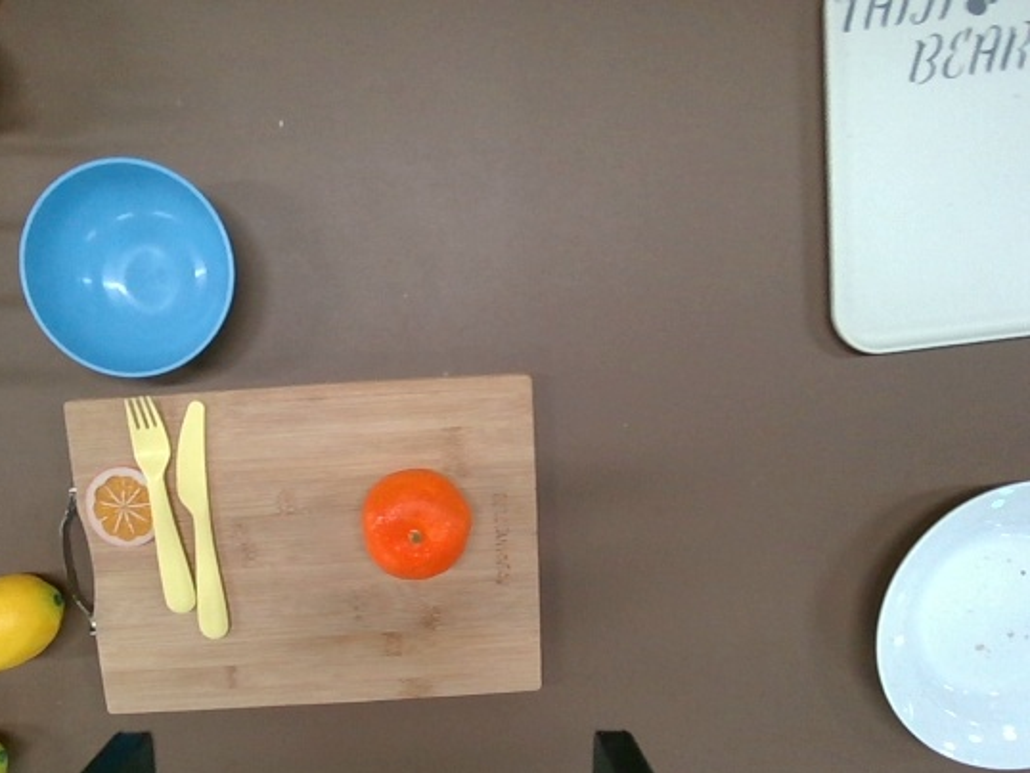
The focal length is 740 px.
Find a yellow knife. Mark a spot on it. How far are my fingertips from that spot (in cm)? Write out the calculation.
Where the fingertips would meet: pixel (376, 748), depth ≈ 16.4 cm
Yellow knife: pixel (190, 463), depth ≈ 52.2 cm
Forward = object depth − fingertip depth = 52.2 − 16.4 = 35.8 cm
Right of the fingertips ≈ -15.4 cm
Down from the fingertips ≈ -6.5 cm
Distance = √(forward² + right² + down²) = √(35.8² + (-15.4)² + (-6.5)²) = 39.5 cm
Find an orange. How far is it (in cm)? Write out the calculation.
Location: (414, 511)
Edges: (417, 469), (417, 578)
Size in pixels = 578 − 469 = 109 px
Physical size ≈ 7.2 cm
Distance from the camera = focal length × physical size / size in pixels = 740 × 7.2 / 109 = 48.9 cm
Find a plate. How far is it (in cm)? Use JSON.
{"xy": [956, 611], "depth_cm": 56.3}
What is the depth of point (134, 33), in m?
0.489
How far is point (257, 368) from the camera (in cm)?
52.7
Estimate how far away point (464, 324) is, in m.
0.524
